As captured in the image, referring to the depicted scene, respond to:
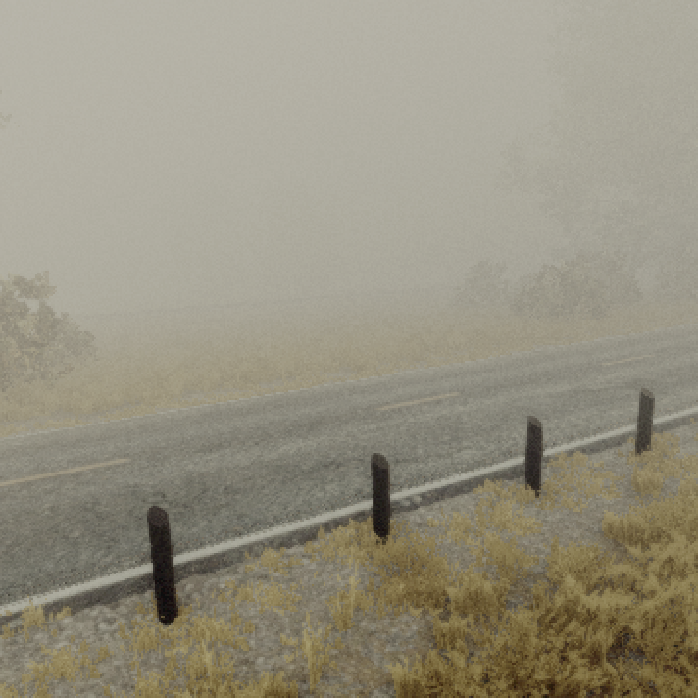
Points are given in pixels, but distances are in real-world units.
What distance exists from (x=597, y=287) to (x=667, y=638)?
26.8 metres

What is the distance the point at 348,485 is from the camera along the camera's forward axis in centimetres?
841

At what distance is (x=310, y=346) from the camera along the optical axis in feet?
77.0

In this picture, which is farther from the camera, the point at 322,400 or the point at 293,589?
the point at 322,400

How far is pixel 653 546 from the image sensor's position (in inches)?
226

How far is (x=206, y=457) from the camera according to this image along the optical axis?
31.2 ft

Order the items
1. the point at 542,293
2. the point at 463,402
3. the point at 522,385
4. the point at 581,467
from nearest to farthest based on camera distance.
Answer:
the point at 581,467 < the point at 463,402 < the point at 522,385 < the point at 542,293

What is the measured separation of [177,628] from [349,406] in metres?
8.07

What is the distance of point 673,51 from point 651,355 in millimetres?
26545

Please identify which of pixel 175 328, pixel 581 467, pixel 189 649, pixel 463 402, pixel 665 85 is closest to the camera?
pixel 189 649

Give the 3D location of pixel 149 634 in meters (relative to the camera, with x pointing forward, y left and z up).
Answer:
(4.89, 1.68, -2.42)

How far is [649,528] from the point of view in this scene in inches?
261

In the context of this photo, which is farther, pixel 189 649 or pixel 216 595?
pixel 216 595

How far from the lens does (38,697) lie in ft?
13.8

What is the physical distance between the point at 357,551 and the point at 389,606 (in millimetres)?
1078

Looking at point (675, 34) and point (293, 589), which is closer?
point (293, 589)

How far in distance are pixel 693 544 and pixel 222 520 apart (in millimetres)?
4694

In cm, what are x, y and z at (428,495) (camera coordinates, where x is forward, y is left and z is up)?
(825, -100, -195)

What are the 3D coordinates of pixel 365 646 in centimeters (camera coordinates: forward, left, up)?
(501, -13, -248)

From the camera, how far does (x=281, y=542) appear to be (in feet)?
22.4

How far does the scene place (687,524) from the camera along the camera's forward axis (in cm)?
624

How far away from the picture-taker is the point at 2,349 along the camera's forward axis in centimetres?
1551
